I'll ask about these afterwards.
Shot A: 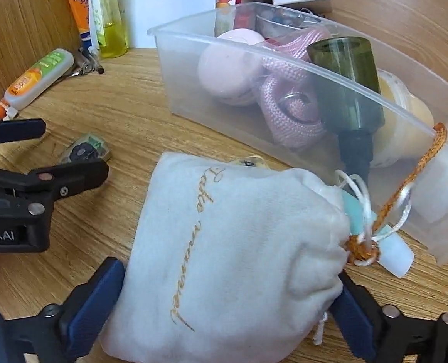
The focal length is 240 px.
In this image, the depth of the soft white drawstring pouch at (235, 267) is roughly 75 mm.
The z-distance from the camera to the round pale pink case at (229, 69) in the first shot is 125 mm.
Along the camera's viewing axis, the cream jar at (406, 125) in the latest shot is 83 mm out.
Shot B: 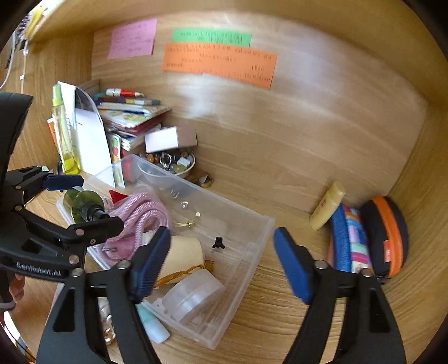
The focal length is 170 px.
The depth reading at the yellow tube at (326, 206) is 270 mm.
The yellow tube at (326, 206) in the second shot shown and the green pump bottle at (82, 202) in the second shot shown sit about 352 mm from each other.
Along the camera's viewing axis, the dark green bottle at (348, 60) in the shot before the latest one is 109 mm out.
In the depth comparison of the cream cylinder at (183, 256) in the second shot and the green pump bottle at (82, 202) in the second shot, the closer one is the green pump bottle.
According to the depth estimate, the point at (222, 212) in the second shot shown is 235 mm from the camera.
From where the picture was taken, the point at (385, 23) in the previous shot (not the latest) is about 224 mm away.
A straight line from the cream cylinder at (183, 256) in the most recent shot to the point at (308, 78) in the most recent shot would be 304 mm long.
